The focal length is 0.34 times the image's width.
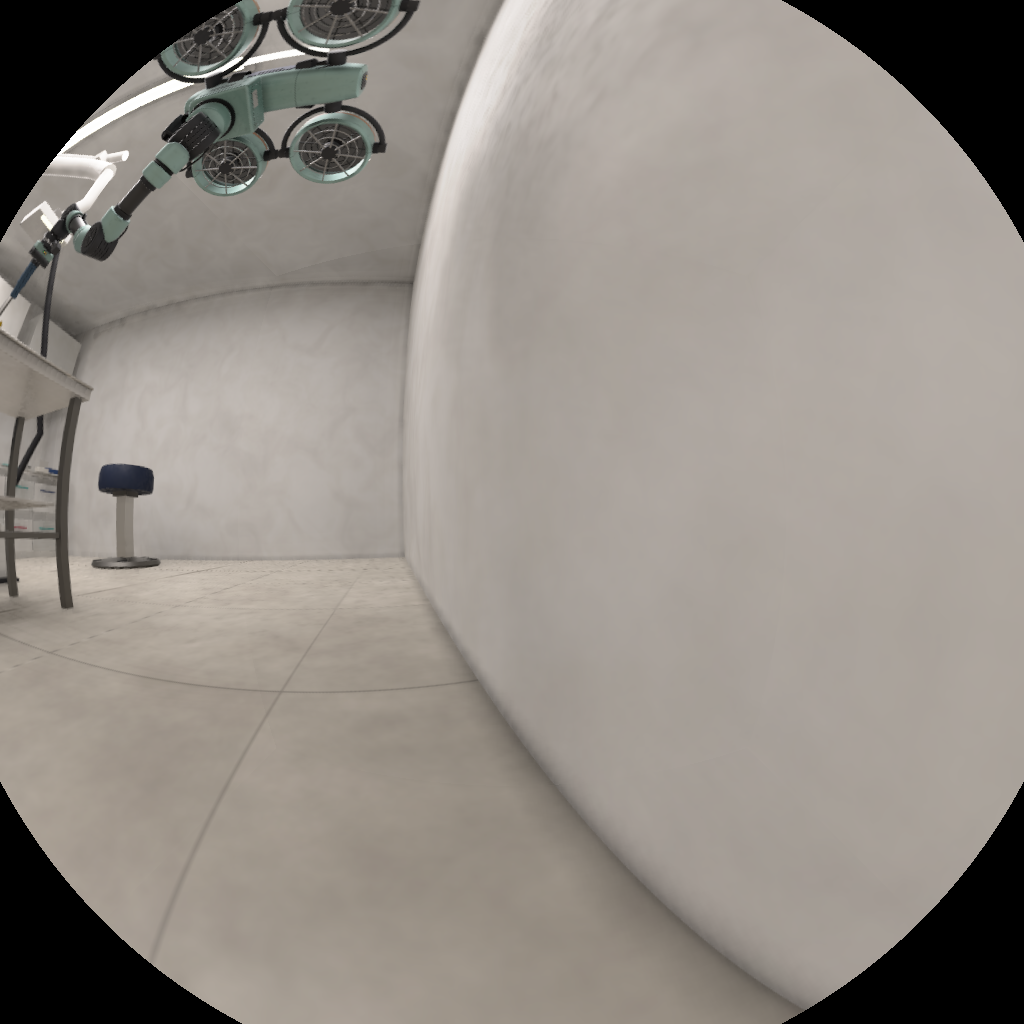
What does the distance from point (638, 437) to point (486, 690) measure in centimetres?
41.2

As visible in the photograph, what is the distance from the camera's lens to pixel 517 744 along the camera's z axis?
0.309m

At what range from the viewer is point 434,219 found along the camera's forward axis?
1.378m

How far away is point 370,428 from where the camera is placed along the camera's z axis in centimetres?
306.3

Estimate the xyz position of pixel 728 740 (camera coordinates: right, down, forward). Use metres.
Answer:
(0.085, 0.089, 0.097)

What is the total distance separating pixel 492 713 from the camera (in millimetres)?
380

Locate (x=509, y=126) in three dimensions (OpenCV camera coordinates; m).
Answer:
(-0.004, -0.593, 0.298)

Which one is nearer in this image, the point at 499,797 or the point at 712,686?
the point at 712,686

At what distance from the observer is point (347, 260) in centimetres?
264.8

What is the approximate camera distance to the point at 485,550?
417 mm

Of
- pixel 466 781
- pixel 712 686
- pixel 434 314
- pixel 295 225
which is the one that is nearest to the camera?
pixel 712 686

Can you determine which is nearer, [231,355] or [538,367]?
[538,367]

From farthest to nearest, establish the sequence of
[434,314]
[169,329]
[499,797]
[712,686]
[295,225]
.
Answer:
1. [169,329]
2. [295,225]
3. [434,314]
4. [499,797]
5. [712,686]

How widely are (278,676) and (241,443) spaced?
127.72 inches

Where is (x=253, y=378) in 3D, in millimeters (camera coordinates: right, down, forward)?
(-2594, -1340, 2648)

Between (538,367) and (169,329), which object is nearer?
(538,367)

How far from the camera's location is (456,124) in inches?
40.45

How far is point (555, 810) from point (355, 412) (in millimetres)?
3417

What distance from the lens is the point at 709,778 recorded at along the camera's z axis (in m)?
0.101

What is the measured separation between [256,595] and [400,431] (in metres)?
2.370

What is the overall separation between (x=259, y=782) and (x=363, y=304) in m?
4.035

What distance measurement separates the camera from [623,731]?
0.529ft

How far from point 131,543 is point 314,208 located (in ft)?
10.329
